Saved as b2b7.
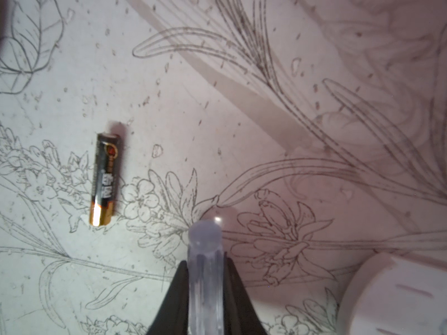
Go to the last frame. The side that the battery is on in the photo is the left.
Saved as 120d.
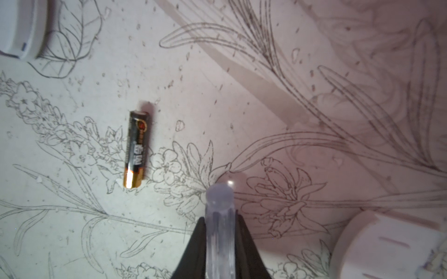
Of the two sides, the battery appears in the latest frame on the left.
